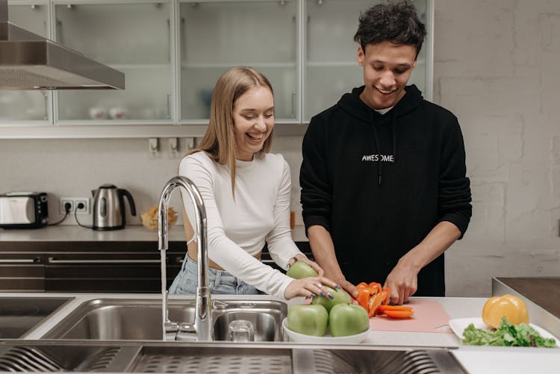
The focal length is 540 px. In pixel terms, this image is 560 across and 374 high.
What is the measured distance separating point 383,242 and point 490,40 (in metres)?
1.90

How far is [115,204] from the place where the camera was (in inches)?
126

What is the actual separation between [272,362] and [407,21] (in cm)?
106

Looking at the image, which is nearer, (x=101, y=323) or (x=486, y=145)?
(x=101, y=323)

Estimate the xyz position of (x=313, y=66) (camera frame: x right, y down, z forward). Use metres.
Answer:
(0.19, -0.68, 3.04)

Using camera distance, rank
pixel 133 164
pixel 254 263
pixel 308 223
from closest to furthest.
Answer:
pixel 254 263
pixel 308 223
pixel 133 164

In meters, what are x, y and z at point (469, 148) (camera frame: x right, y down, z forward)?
(1.14, -0.23, 3.26)

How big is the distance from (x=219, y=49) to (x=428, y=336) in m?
2.22

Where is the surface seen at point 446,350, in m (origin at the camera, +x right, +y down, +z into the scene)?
(0.36, 0.35, 1.16)

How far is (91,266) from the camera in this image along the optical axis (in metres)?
2.86

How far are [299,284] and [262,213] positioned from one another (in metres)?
0.48

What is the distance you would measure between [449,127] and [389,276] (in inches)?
23.0

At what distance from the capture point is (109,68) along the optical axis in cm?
137

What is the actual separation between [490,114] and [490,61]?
312 mm

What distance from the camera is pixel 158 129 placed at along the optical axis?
3.10m

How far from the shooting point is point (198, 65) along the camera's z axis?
3074 mm

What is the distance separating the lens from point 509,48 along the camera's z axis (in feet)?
10.5

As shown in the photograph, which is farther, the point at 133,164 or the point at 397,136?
the point at 133,164

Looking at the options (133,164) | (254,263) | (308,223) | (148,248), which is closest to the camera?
(254,263)

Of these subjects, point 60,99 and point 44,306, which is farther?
point 60,99

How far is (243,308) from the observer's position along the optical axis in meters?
1.48

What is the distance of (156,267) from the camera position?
9.36ft

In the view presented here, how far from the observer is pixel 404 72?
1.69 m
